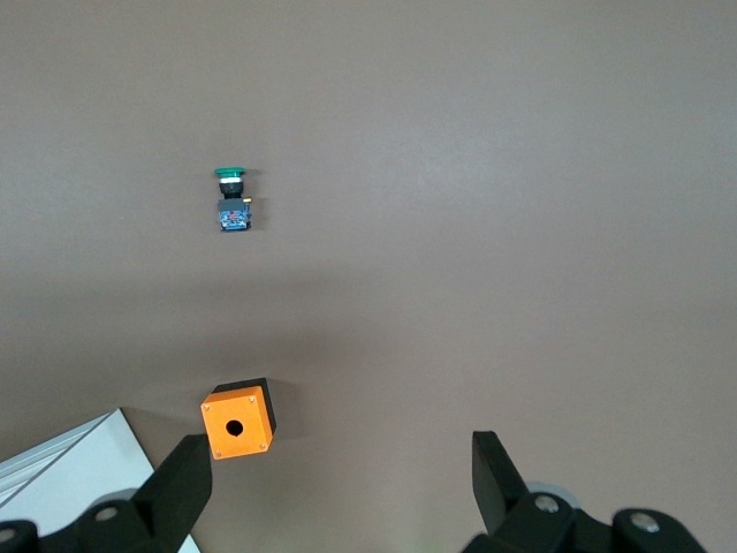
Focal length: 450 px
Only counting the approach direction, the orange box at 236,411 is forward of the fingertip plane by 38.8 centimetres.
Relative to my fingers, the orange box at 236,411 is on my left.
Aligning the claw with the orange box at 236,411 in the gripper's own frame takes 15.7 centimetres to the left and 15.6 centimetres down.
